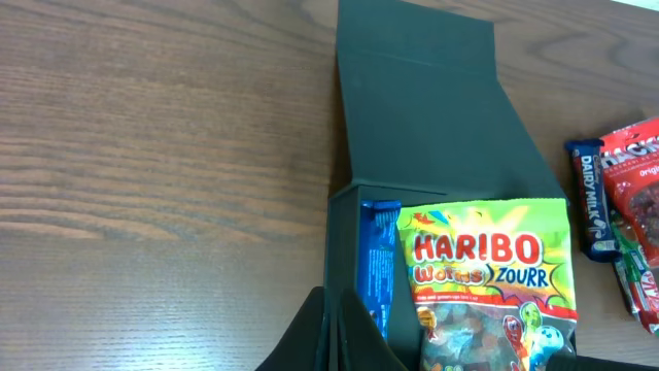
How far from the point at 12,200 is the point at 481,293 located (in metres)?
0.388

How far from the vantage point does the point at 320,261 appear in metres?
0.313

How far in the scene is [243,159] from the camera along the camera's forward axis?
312mm

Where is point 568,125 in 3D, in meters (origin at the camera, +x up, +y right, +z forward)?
(0.077, 0.299, 0.419)

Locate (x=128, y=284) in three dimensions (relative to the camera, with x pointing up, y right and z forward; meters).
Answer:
(-0.081, -0.167, 0.271)

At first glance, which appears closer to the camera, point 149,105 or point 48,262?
point 48,262

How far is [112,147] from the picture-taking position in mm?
286

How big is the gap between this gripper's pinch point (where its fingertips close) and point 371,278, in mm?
190

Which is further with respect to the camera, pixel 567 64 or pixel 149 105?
pixel 567 64

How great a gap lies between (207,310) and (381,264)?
0.153 metres

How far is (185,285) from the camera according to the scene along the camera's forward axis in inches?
11.07

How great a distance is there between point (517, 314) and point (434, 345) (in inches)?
3.02

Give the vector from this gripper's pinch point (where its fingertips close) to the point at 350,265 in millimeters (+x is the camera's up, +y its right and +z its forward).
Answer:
(-25, 14, 151)

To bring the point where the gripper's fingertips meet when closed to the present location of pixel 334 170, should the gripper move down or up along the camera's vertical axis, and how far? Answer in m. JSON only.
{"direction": "up", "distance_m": 0.049}

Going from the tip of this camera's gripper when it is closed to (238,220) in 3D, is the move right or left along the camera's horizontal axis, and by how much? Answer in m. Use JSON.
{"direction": "left", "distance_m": 0.084}

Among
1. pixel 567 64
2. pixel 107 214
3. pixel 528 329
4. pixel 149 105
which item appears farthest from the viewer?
pixel 567 64

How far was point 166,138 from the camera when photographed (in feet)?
0.978

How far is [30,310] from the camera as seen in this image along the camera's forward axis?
25.2 centimetres

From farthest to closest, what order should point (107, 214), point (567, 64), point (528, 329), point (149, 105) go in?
1. point (567, 64)
2. point (149, 105)
3. point (107, 214)
4. point (528, 329)

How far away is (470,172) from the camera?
283mm

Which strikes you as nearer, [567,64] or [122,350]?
[122,350]

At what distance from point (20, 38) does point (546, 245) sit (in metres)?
0.473

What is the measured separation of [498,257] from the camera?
0.904 feet

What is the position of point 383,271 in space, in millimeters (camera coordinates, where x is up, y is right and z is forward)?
(-72, 43, 283)

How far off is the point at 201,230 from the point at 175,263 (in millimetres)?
34

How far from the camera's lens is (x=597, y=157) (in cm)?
38.9

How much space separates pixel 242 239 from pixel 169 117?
0.129 metres
